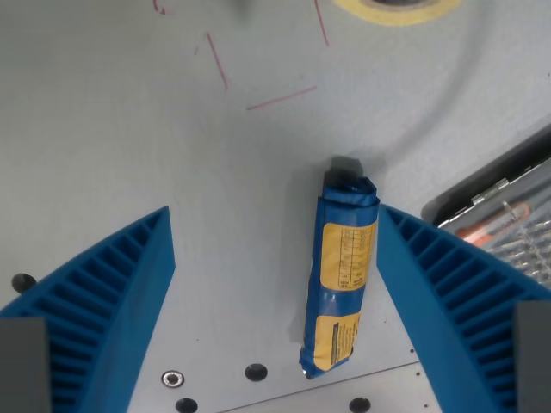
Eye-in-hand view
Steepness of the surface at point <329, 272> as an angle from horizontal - 21 deg
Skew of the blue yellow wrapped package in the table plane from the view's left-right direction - 86 deg
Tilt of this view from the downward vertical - 25 deg
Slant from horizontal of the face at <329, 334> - 1 deg
